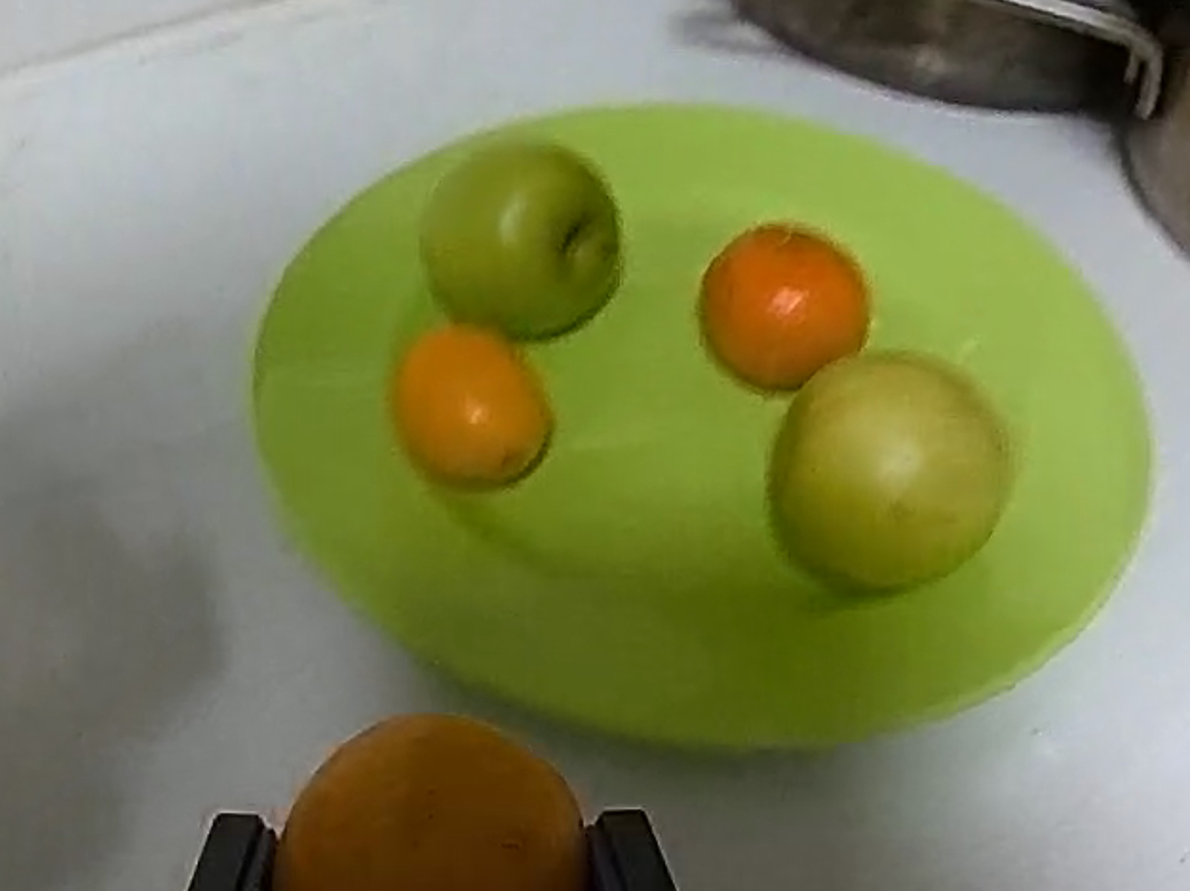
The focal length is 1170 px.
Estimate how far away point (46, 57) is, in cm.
44.7
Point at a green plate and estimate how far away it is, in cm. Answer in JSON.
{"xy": [616, 589], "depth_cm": 24.4}
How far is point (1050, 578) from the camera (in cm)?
22.3
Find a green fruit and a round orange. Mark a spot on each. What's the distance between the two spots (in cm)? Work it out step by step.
Green fruit: at (521, 230), depth ≈ 27.2 cm
Round orange: at (468, 401), depth ≈ 25.1 cm
Offset in the image plane ≈ 4.6 cm
Depth offset = 27.2 - 25.1 = 2.1 cm
Distance = √(offset in the image plane² + depth offset²) = √(4.6² + 2.1²) = 5.1 cm
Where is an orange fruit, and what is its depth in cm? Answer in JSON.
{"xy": [426, 865], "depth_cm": 10.2}
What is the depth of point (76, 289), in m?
0.340
